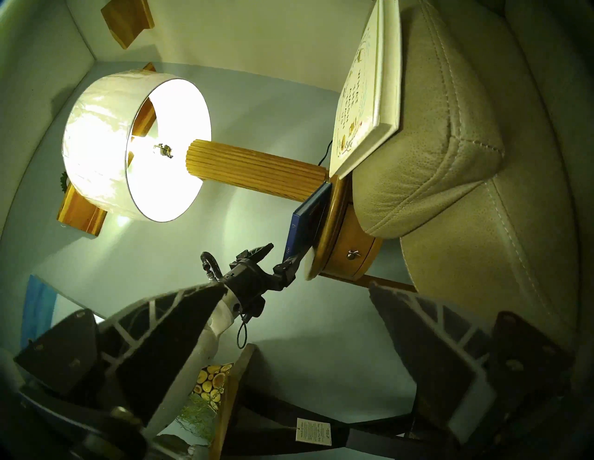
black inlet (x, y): Can't see any black inlet.
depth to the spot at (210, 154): 25.3 in.
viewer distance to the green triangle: No green triangle visible.
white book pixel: (363, 106)
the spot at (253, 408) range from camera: 25.7 in.
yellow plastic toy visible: No.
